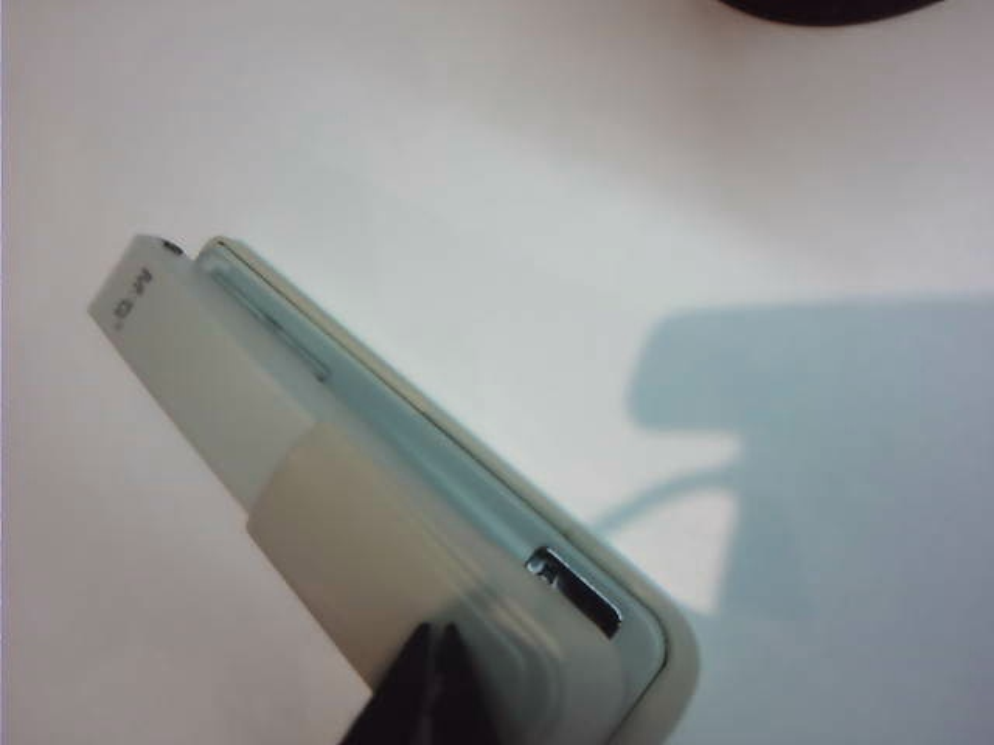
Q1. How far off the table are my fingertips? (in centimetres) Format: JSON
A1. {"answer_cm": 4.6}

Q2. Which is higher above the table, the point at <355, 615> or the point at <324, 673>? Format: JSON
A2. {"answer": "point at <355, 615>"}

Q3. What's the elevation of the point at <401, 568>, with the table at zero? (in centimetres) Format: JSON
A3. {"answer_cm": 3.5}

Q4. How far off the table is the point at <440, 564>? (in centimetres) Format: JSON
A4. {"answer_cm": 3.6}

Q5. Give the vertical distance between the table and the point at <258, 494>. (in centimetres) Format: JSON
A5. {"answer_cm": 2.8}

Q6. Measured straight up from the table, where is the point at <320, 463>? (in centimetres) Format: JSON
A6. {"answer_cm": 3.0}

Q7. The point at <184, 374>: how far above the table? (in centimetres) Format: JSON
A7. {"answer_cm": 2.0}

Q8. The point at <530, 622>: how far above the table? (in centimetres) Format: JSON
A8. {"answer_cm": 3.6}

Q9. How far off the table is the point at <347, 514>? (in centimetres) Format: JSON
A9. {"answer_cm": 3.2}

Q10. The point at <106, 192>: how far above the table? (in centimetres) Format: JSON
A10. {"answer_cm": 0.0}

